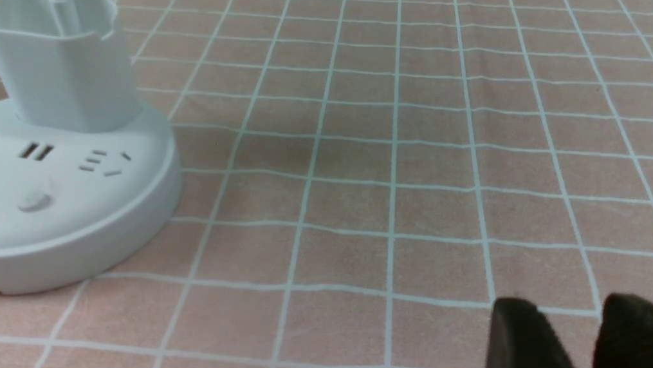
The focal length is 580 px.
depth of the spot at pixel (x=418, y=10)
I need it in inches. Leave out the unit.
20.3
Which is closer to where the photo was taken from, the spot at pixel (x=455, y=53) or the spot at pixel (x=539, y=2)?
spot at pixel (x=455, y=53)
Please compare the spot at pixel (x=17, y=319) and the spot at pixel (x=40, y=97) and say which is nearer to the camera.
spot at pixel (x=17, y=319)
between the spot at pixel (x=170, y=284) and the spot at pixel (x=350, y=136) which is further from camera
spot at pixel (x=350, y=136)
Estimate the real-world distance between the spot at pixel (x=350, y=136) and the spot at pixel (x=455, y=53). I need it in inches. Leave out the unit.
5.4
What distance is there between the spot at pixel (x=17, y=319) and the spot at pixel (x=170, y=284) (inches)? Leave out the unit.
2.6
